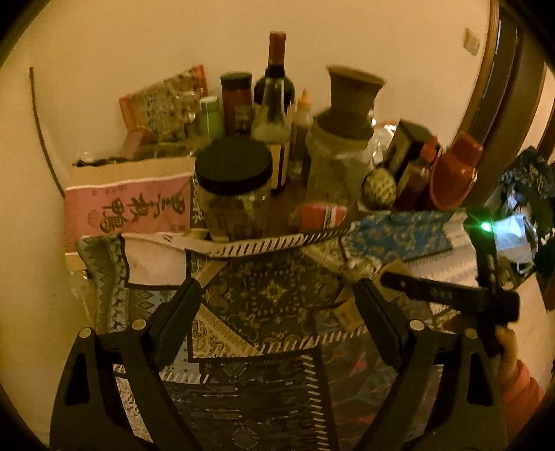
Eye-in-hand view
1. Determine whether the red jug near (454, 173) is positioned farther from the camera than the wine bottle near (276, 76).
yes
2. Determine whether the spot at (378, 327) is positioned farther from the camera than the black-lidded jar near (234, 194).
no
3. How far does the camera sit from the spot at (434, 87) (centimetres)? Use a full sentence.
The spot at (434, 87) sits 42.7 cm from the camera.
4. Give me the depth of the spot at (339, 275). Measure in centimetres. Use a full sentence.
The spot at (339, 275) appears at a camera distance of 29.0 cm.
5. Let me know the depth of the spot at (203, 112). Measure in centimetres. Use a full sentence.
Measured from the camera, the spot at (203, 112) is 33.1 cm away.
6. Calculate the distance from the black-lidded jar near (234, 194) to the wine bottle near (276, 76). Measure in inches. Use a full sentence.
Measured in 3D, the distance from the black-lidded jar near (234, 194) to the wine bottle near (276, 76) is 7.0 in.
